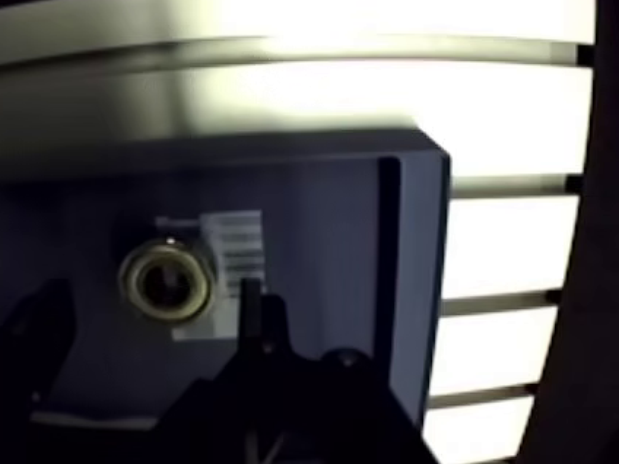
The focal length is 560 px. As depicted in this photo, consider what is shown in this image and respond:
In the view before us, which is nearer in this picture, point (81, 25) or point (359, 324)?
point (81, 25)

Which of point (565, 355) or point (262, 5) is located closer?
point (262, 5)

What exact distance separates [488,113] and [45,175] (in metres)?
0.15

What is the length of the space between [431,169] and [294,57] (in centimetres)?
5.8

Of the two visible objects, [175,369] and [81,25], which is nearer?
[81,25]

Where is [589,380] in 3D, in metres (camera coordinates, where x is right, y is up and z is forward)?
(0.857, -0.440, 1.505)

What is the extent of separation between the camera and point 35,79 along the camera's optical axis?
0.17 metres

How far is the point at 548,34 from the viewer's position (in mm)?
176

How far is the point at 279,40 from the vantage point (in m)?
0.17

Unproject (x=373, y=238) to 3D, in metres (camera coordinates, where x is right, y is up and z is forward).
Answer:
(0.022, -0.002, 0.194)

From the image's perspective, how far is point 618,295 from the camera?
4.568 feet

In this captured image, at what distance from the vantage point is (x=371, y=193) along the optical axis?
0.19 m

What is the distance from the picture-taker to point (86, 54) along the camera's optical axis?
169 mm

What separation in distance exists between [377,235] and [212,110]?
0.230 feet

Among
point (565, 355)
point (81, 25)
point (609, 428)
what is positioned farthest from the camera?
point (609, 428)

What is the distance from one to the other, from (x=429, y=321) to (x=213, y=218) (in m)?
0.08

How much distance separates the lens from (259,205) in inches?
7.26

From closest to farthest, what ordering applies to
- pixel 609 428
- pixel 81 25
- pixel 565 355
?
pixel 81 25, pixel 565 355, pixel 609 428

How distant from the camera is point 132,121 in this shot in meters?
0.18

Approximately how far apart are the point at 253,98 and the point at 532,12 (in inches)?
4.01

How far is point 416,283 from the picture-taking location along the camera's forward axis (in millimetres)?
177

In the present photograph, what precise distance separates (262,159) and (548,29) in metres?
0.11

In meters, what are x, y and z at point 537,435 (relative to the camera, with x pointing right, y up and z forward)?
(0.731, -0.631, 1.575)
